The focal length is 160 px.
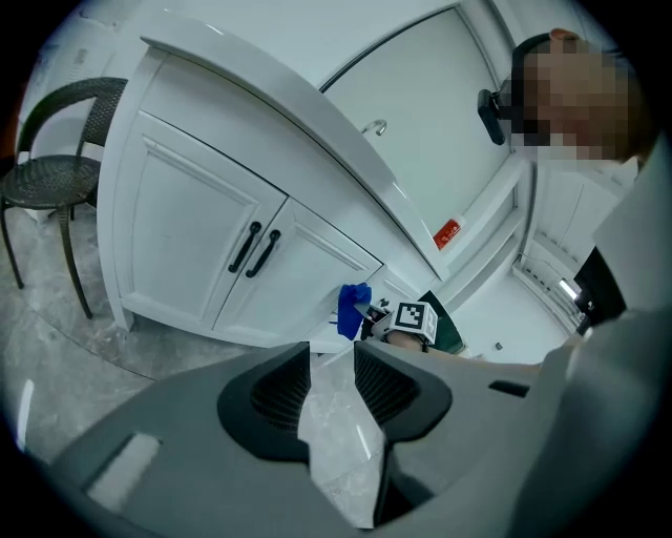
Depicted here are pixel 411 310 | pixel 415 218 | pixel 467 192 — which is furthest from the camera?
pixel 467 192

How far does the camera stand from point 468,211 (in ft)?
4.49

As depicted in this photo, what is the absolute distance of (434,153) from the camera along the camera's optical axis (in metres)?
0.88

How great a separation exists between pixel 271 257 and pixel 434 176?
4.258 ft

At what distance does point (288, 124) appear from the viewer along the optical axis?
175 millimetres

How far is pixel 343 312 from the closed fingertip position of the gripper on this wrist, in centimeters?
31.0

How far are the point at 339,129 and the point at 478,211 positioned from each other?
193.0cm

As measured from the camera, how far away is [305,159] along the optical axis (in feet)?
0.70

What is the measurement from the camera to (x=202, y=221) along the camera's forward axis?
22.0 cm

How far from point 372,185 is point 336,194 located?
6.4 centimetres

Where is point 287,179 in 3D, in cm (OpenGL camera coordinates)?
(-7.5, 13.6, -22.6)

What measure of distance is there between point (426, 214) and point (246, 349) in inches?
60.96

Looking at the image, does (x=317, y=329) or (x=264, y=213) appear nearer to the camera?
(x=264, y=213)

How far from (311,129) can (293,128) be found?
1.32 inches

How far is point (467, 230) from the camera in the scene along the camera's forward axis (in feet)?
4.43

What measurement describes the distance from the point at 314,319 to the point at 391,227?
35.9 cm

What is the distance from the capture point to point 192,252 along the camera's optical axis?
244 millimetres

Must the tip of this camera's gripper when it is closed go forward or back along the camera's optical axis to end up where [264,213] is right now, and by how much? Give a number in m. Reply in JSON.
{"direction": "forward", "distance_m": 0.140}

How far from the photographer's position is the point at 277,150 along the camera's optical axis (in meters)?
0.20

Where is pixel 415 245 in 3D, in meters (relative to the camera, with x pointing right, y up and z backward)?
(0.217, 0.054, -0.400)

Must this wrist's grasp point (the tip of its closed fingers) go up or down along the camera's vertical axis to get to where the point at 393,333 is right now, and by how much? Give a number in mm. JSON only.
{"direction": "down", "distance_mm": 79}

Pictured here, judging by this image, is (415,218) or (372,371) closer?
(372,371)

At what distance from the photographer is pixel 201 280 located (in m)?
0.28

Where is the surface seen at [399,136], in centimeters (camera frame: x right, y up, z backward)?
(38.5, 77.2, -75.1)

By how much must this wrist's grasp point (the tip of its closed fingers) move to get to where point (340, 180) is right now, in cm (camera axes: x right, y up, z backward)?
(0.2, 19.9, -14.1)

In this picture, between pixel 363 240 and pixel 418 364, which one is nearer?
pixel 418 364

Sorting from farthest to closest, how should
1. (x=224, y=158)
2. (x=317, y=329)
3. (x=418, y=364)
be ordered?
(x=317, y=329)
(x=224, y=158)
(x=418, y=364)
